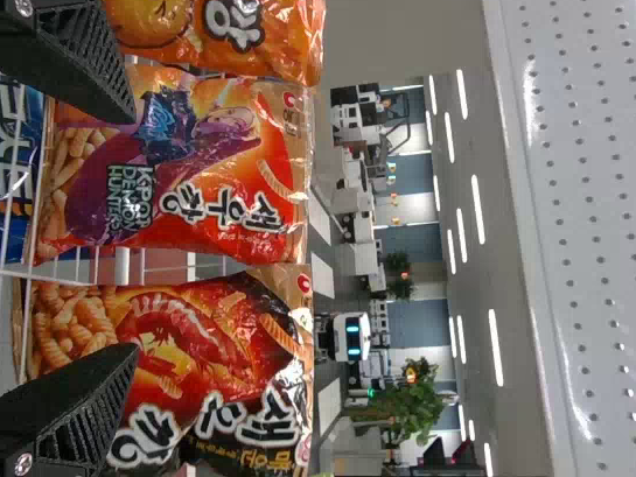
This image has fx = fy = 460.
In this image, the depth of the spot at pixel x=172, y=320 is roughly 0.313 m.
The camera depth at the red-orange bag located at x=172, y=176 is 0.329 m.
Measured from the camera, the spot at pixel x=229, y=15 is 0.377 m away.
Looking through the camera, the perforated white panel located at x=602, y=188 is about 0.353 m away.
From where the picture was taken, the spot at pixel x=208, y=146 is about 0.340 m away.
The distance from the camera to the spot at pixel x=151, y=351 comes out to 0.303 m.
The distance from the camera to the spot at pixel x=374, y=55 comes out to 2.104 m.
